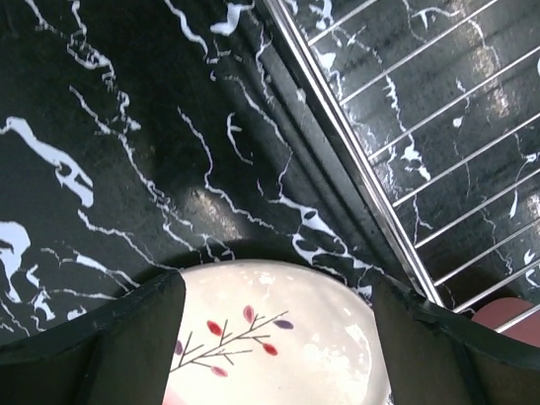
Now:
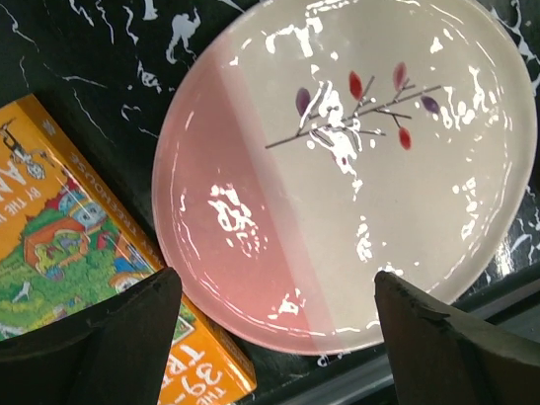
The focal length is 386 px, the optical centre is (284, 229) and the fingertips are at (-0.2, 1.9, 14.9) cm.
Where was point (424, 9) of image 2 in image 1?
[253, 273]
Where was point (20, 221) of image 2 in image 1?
out of view
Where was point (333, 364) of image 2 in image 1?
out of view
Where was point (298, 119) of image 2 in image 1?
[177, 357]
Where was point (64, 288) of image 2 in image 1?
out of view
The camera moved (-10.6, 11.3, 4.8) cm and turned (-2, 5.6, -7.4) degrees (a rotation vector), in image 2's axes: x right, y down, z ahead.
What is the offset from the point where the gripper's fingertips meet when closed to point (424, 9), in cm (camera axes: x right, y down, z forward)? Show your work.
Match in image 1: (253, 273)
Lens distortion: small
Corrected for the turn = (253, 273) rotated by (2, -5.6, 7.4) degrees = (210, 253)
Parallax in y = 253 - 9 = 244 px
Pixels from centre = 253 - 229 = 24 px
Depth = (focal length · move down - pixels from centre · move ahead) / parallax = (386 · 11.3 - 24 · 4.8) / 244 = (4361.8 - 115.2) / 244 = 4246.6 / 244 = 17.4 cm
Right of the camera ≈ 6.4 cm
Down from the camera ≈ -10.1 cm
From the fingertips = (right, down, depth) - fingertips = (6.4, -10.1, 17.4) - (-0.2, 1.9, 14.9) = (6.6, -12.0, 2.5) cm
Would the fingertips close on that exact spot? no
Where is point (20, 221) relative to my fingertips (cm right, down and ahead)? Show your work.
Match in image 1: out of view, so can't triangulate
Depth by eye ≈ 16.2 cm
Right of the camera = (x - centre x) · depth / focal length = (20 - 284) · 16.2 / 386 = -11.1 cm
Down from the camera = (y - centre y) · depth / focal length = (221 - 229) · 16.2 / 386 = -0.3 cm
From the fingertips = (right, down, depth) - fingertips = (-11.1, -0.3, 16.2) - (-0.2, 1.9, 14.9) = (-10.9, -2.2, 1.3) cm
Would the fingertips close on that exact spot? no
